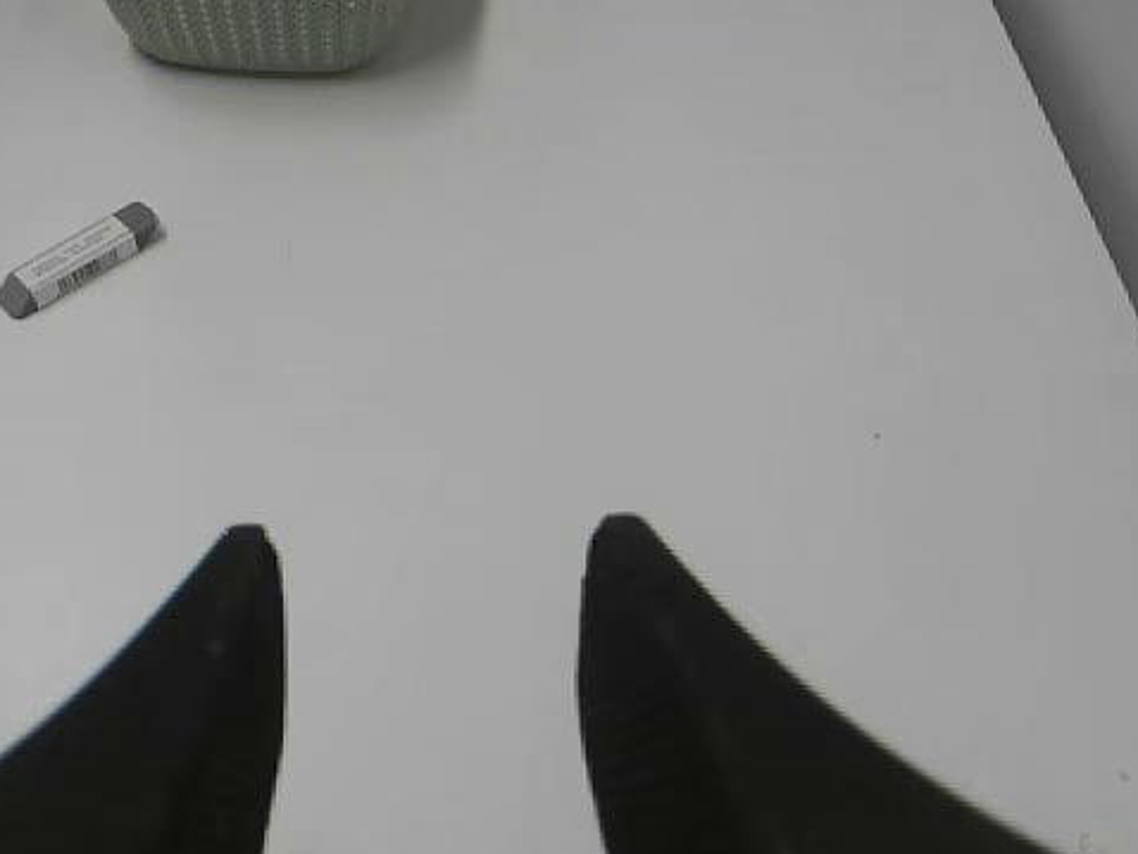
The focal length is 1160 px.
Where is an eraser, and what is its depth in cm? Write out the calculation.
Pixel: (120, 234)
Opposite edges: (1, 305), (153, 216)
Span in the image = √((153 − 1)² + (305 − 216)²) = 176 px
Actual span ≈ 6.5 cm
Depth = focal length × actual span / span in the image = 1160 × 6.5 / 176 = 42.8 cm
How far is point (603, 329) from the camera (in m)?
0.439
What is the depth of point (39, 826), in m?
0.070
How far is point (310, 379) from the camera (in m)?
0.420
